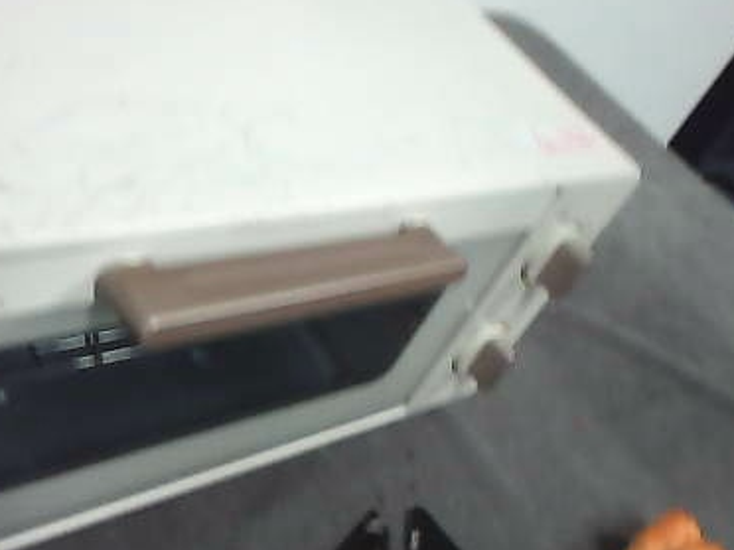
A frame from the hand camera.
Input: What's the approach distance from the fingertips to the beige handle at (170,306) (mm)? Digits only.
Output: 139
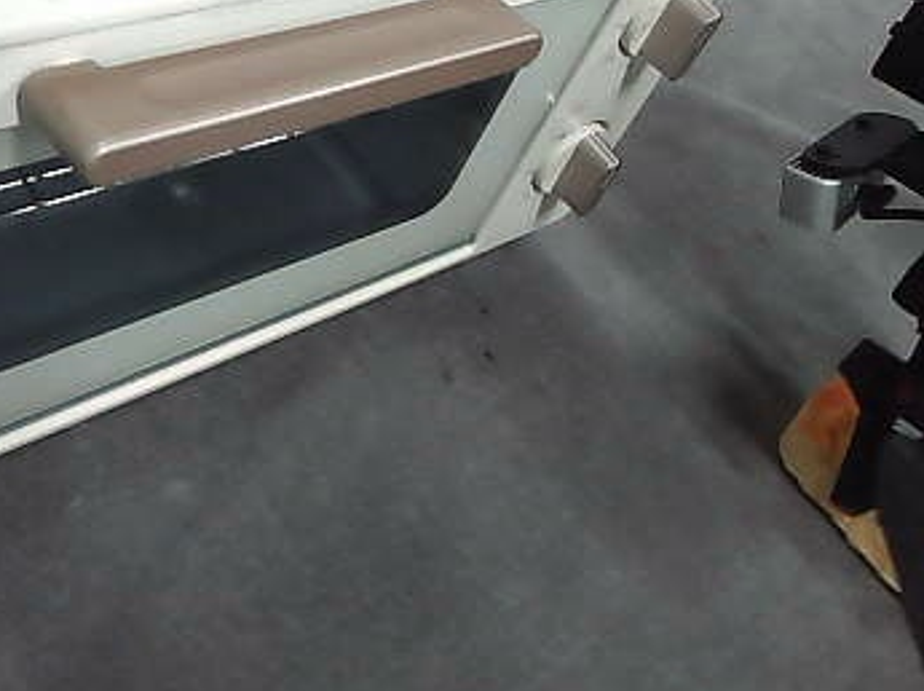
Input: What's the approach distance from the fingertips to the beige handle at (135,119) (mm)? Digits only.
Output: 135
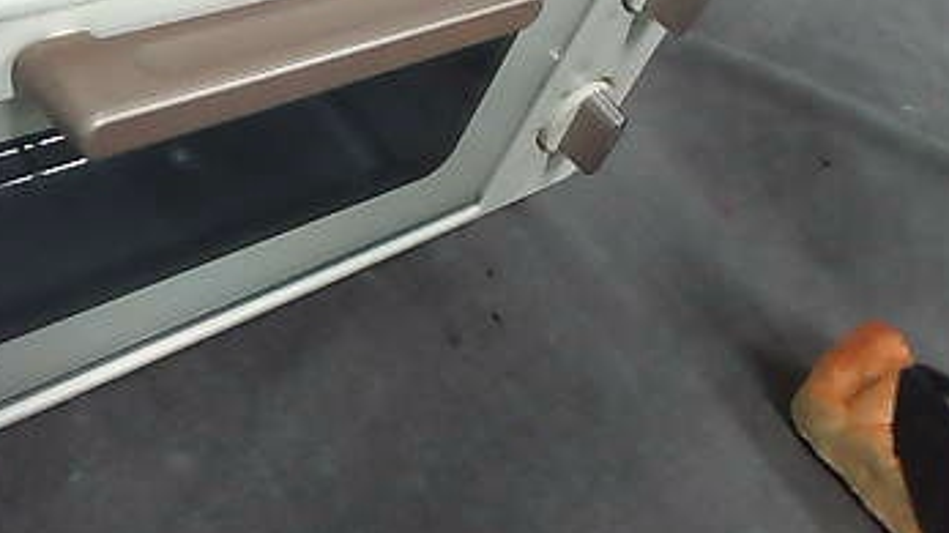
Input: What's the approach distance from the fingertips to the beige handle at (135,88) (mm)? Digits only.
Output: 135
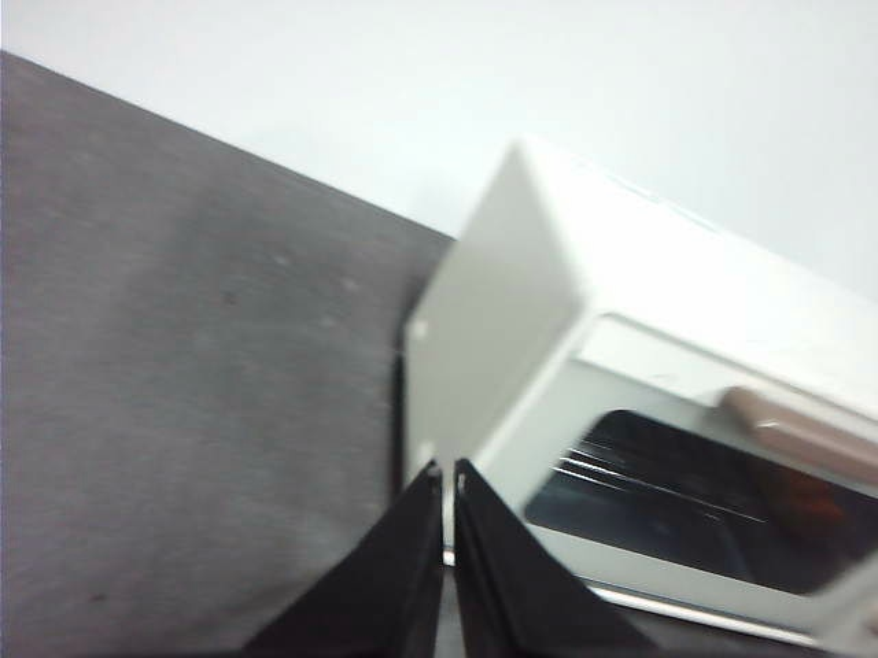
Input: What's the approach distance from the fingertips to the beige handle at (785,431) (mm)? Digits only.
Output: 127
